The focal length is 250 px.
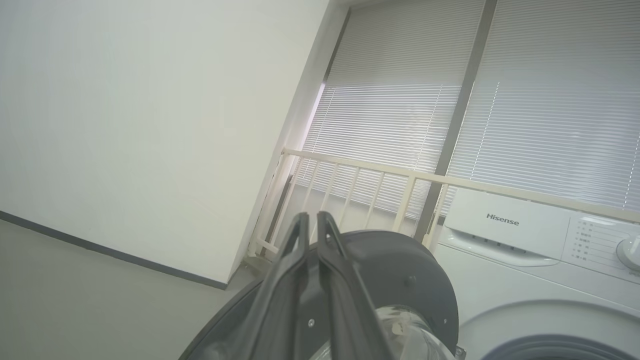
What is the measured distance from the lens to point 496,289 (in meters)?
0.453

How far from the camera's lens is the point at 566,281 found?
1.311 ft

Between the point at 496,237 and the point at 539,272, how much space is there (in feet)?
0.290

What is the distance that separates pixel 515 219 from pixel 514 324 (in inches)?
7.71

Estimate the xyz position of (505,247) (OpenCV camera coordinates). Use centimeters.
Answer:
(35.8, 10.7, 46.3)

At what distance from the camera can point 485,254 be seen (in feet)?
1.567

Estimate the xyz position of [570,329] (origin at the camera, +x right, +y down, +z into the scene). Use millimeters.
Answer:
(424, 232, 389)

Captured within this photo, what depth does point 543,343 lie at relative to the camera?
1.327 feet

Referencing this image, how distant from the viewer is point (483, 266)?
1.555 ft

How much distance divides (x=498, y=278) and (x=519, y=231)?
99mm

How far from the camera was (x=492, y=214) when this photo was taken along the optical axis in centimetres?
48.9

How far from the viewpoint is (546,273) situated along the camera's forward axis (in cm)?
41.8

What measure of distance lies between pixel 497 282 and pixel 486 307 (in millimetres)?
51

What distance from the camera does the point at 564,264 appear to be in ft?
1.336

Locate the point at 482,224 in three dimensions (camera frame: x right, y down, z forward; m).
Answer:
(0.332, 0.065, 0.493)

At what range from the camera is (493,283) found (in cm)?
45.8
